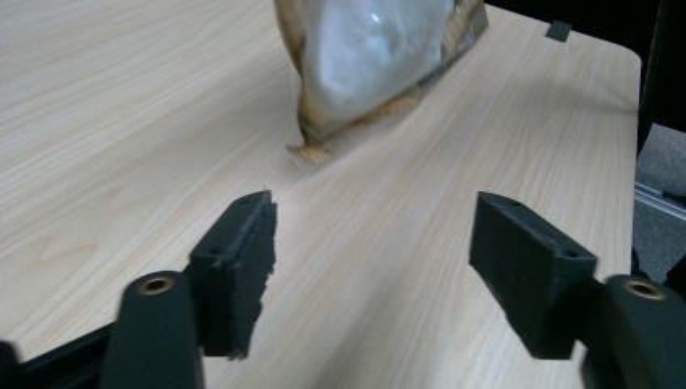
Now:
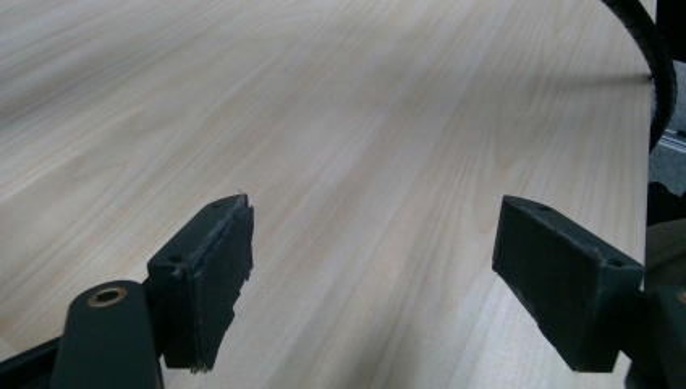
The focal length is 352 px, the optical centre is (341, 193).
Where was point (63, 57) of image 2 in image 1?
[50, 119]
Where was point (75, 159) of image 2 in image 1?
[42, 238]
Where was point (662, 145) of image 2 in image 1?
[648, 204]
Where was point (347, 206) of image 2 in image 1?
[320, 311]
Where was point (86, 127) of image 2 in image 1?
[60, 200]
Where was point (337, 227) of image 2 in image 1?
[308, 336]
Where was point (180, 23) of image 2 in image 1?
[173, 88]
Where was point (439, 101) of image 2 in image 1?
[424, 192]
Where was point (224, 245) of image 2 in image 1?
on the gripper
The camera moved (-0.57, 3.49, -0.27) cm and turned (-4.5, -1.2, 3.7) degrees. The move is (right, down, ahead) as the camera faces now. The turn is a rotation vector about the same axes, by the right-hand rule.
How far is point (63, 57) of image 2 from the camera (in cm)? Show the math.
Match in image 1: (50, 119)
Lens distortion: small
Corrected for the turn = (50, 119) rotated by (4.5, 1.2, -3.7) degrees = (52, 110)
Shift in y = 110 - 57 = 53 px
Pixels from centre = 110 - 193 = -83 px
Depth = (focal length · move down - pixels from centre · move ahead) / shift = (352 · 3.49 - (-83) · (-0.27)) / 53 = (1228.48 - 22.41) / 53 = 1206.07 / 53 = 22.8 cm
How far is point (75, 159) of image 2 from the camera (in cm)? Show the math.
Match in image 1: (42, 238)
Lens distortion: small
Corrected for the turn = (42, 238) rotated by (4.5, 1.2, -3.7) degrees = (60, 228)
Shift in y = 228 - 159 = 69 px
Pixels from centre = 228 - 193 = 35 px
Depth = (focal length · move down - pixels from centre · move ahead) / shift = (352 · 3.49 - 35 · (-0.27)) / 69 = (1228.48 - (-9.45)) / 69 = 1237.93 / 69 = 17.9 cm
